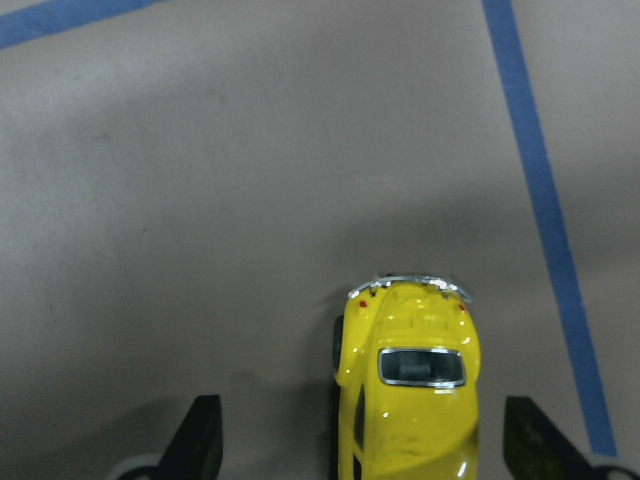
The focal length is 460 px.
Compute the depth of the spot at (x=509, y=260) in camera coordinates. A rough figure will do.
Around 17 centimetres.

what is distance of the spot at (x=320, y=127) to the camera
A rough figure will do.
Around 16 centimetres.

Now determine: the spot at (x=202, y=424) or the spot at (x=295, y=341), which is farther from the camera?
The spot at (x=295, y=341).

how far away is the spot at (x=586, y=179) from the camera in this shot
A rough figure will do.
Around 17 centimetres.

how far is the spot at (x=167, y=205) from the spot at (x=586, y=179) in real life
A rough figure will do.
Around 15 centimetres.

What's the range from the camera to the spot at (x=484, y=129)? A rough figure will do.
Around 16 centimetres.

Tell me how far into the scene the spot at (x=167, y=205) sits, measured from the camera. A rough figure will do.
Around 16 centimetres.

